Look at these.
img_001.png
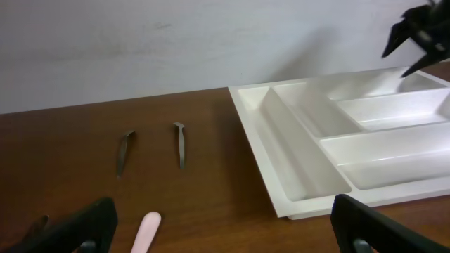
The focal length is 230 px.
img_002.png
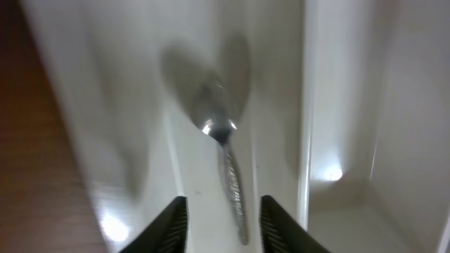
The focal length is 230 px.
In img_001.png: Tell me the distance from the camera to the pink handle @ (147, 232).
The depth at the pink handle @ (147, 232) is 0.266m.
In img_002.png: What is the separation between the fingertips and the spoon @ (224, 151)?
Distance from the claw tips to the spoon @ (224, 151) is estimated at 0.056m.
